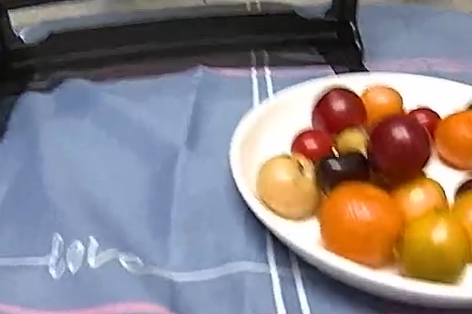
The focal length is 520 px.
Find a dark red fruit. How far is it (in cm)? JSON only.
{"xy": [340, 110], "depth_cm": 37.1}
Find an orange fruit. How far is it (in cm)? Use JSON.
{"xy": [360, 217], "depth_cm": 26.6}
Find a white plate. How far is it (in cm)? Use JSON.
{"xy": [265, 133], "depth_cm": 36.6}
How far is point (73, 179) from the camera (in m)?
0.34
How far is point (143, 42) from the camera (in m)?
0.46
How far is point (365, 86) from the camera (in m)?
0.42
